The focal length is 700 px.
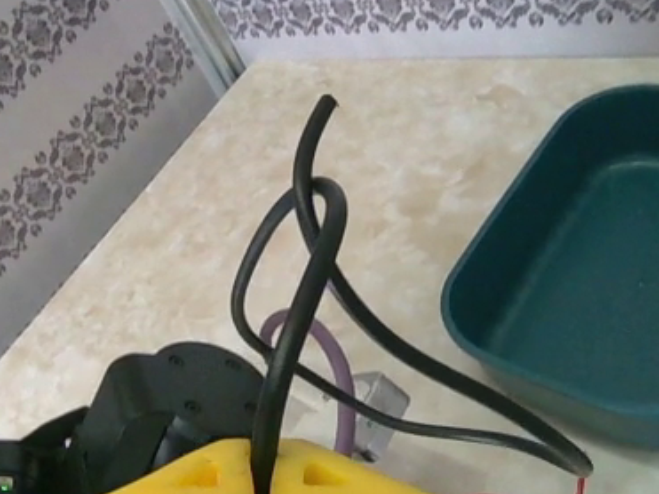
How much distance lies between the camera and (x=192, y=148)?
0.824 metres

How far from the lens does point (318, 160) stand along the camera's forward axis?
27.96 inches

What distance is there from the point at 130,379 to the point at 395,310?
0.986ft

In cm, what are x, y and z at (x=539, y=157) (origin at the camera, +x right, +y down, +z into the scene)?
(14.5, -6.3, 50.3)

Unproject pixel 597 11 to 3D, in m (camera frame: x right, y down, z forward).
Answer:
(0.230, -0.203, 0.619)

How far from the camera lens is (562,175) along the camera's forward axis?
0.528 metres

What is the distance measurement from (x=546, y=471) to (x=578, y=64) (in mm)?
387

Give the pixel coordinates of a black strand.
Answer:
(288,297)

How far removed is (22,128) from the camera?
72.6 centimetres

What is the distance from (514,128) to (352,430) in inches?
14.50

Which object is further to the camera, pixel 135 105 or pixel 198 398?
pixel 135 105

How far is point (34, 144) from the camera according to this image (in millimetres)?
740

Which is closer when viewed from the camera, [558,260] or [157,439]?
[157,439]

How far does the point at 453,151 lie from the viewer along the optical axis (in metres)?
0.642

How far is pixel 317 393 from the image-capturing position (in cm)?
38.7

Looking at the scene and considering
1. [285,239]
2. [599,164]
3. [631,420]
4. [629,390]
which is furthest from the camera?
[285,239]

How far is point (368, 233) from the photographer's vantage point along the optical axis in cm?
61.5

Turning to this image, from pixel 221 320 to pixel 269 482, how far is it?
1.770 ft
